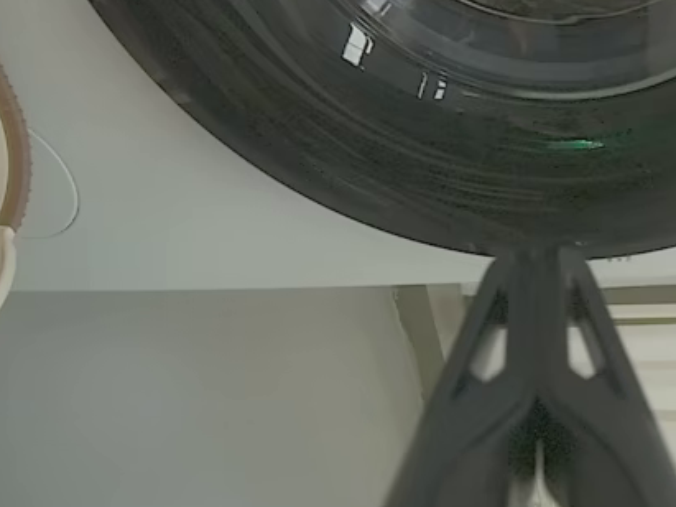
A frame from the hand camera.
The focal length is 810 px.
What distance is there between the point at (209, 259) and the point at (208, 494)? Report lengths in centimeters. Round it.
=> The straight-line distance between the point at (209, 259) and the point at (208, 494) is 50 centimeters.
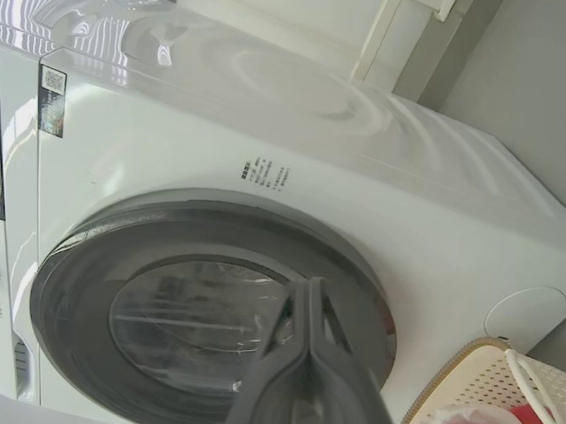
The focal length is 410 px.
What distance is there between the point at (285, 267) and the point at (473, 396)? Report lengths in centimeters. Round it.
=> The straight-line distance between the point at (285, 267) and the point at (473, 396) is 35 centimeters.
